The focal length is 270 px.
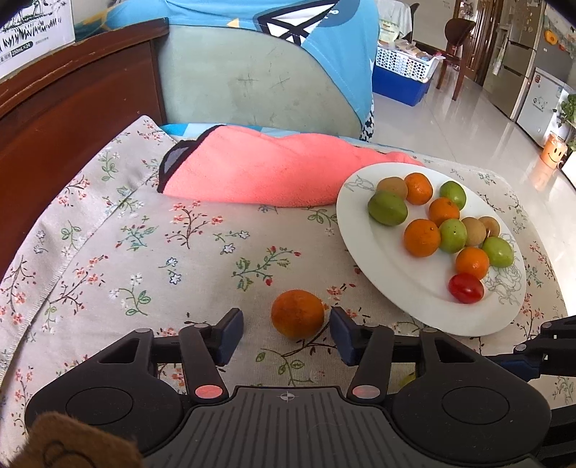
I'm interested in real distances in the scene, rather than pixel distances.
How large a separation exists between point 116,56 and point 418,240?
1.270 feet

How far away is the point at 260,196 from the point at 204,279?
0.09 m

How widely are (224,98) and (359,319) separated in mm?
355

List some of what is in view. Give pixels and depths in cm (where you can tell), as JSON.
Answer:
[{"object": "wooden headboard", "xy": [72, 108]}, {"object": "pink towel", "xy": [273, 169], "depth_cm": 24.2}, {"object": "flowered cloth", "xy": [118, 252], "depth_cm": 20.0}]

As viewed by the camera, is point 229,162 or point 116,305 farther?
point 229,162

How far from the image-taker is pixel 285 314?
14.4 cm

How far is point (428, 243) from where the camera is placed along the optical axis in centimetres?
19.1

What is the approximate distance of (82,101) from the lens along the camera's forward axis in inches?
7.76

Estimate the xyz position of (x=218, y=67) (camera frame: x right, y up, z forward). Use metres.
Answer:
(-0.100, 0.260, 0.311)

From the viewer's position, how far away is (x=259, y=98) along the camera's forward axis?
34.3 centimetres

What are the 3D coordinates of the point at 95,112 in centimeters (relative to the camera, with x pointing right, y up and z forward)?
(-22.5, 15.9, 22.3)

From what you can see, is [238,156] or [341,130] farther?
[341,130]

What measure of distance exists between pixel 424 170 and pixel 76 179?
386 millimetres

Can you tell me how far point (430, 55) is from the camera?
1162 millimetres

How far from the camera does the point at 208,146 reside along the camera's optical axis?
0.801ft

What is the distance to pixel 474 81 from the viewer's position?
2.87 m

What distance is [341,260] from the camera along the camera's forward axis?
8.13 inches

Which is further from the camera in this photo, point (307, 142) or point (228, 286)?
point (307, 142)
